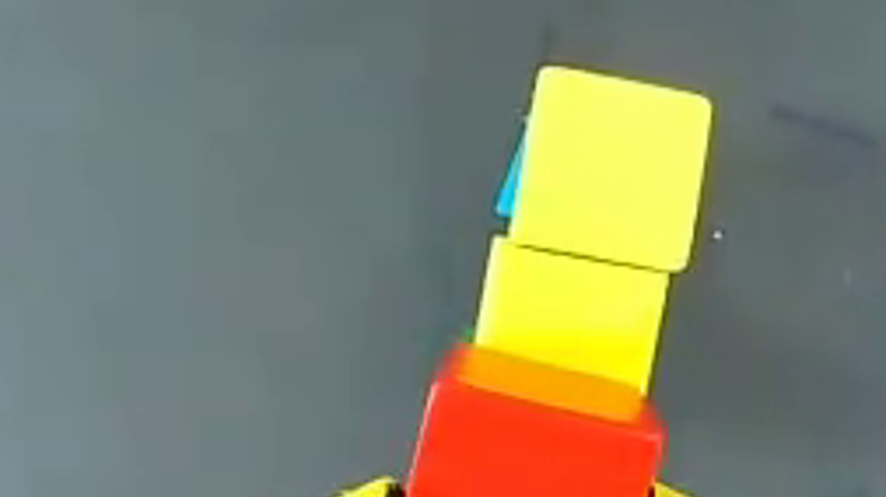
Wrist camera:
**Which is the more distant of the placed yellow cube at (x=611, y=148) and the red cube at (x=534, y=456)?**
The placed yellow cube is deeper.

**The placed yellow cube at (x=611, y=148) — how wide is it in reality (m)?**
It measures about 0.030m.

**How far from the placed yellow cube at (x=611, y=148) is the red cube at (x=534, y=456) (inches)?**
Roughly 2.1in in a straight line.

